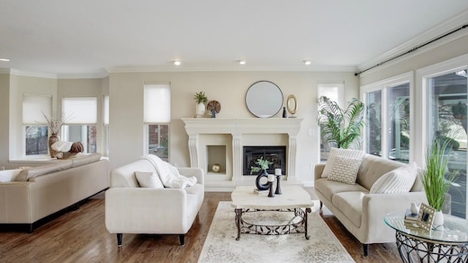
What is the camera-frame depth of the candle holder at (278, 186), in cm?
346.0
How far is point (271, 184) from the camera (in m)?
3.376
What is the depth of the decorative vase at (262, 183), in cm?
358.4
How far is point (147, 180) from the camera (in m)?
3.062
